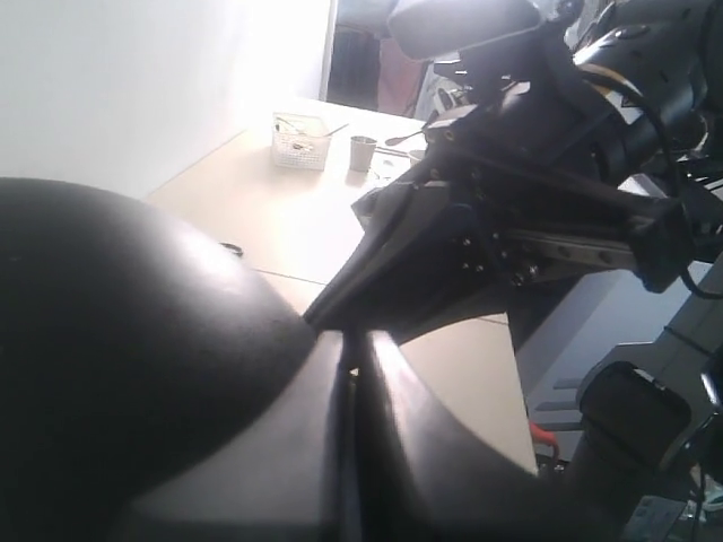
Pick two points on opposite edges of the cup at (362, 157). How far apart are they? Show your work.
Physical size ≈ 8.5 cm
Endpoints: (361, 173), (364, 136)
Apparent size = sqrt((364 - 361)^2 + (173 - 136)^2) = 37 px
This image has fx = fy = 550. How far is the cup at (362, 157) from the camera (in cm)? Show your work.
Distance = focal length * physical size / apparent size = 550 * 8.5 / 37 = 126.4 cm
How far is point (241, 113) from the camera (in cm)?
133.7
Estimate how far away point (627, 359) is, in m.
0.59
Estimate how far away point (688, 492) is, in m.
0.54
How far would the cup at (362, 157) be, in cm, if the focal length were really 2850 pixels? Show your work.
Distance = focal length * physical size / apparent size = 2850 * 8.5 / 37 = 654.7 cm
